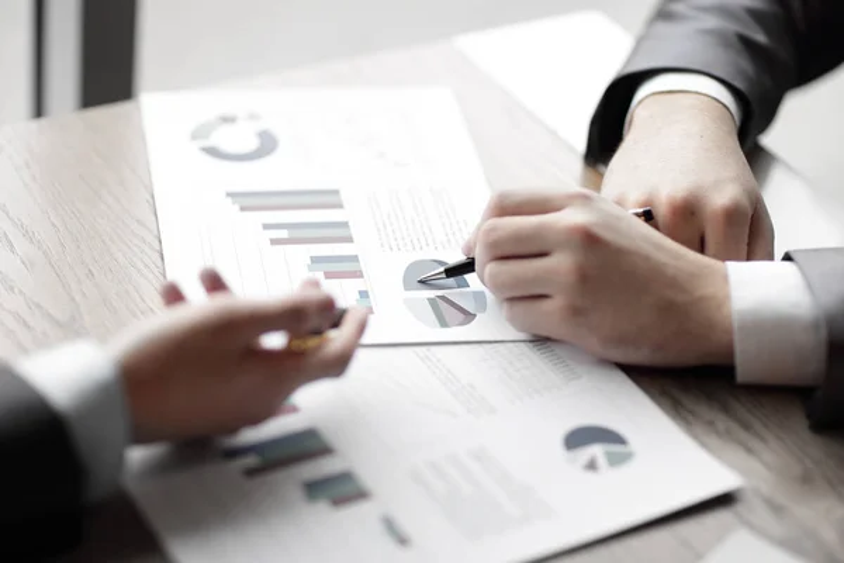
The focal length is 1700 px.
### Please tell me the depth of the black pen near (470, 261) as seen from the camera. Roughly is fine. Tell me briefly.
The camera is separated from the black pen near (470, 261) by 93 cm.

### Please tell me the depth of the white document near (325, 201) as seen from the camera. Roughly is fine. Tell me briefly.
The camera is separated from the white document near (325, 201) by 98 cm.

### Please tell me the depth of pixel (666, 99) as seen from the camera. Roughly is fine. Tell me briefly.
The camera is separated from pixel (666, 99) by 106 cm.

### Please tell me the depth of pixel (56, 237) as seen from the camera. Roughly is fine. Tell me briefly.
The camera is separated from pixel (56, 237) by 93 cm.

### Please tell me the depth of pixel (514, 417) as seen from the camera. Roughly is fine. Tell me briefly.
The camera is separated from pixel (514, 417) by 84 cm.

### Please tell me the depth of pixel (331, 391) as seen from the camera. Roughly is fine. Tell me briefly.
The camera is separated from pixel (331, 391) by 85 cm.

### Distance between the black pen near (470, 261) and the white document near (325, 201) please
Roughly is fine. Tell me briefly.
Straight-line distance, the black pen near (470, 261) to the white document near (325, 201): 10 cm.

